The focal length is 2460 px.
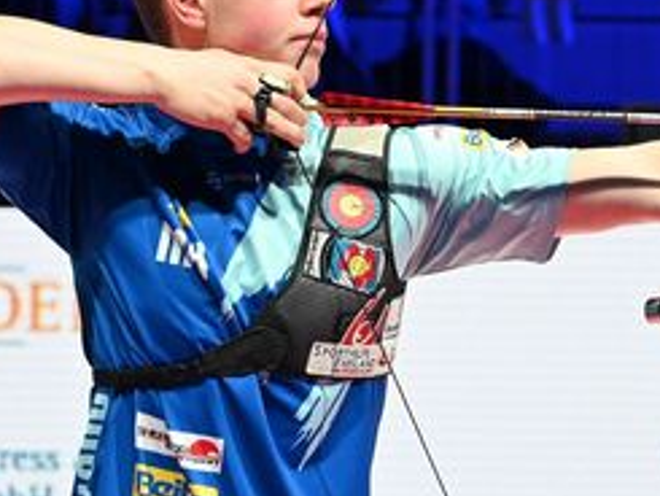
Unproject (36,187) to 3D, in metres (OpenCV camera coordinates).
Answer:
(-0.28, -0.06, 2.34)

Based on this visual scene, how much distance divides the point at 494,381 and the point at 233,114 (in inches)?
222

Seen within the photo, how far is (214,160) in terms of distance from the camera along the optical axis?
2.28m

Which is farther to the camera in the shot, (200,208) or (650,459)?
(650,459)

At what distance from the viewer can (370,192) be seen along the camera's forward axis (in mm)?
2292

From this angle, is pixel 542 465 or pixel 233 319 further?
pixel 542 465

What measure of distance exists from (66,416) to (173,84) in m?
5.60

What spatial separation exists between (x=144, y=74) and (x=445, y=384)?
560 cm

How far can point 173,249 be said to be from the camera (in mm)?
2244

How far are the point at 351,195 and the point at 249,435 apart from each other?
0.25 m

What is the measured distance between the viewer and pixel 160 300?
2.23 meters

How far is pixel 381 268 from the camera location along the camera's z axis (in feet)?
7.46

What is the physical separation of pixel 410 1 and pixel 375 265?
663 cm

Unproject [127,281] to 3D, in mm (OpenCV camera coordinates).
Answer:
(-183, 31, 2250)

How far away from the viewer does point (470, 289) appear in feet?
25.1

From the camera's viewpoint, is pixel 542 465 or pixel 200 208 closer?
pixel 200 208

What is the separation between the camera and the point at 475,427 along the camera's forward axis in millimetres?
7696

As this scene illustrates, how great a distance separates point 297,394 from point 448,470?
18.3 ft

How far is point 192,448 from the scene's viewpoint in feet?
7.18

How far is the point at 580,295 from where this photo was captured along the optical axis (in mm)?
7695

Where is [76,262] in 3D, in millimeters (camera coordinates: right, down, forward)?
(-237, 14, 2326)
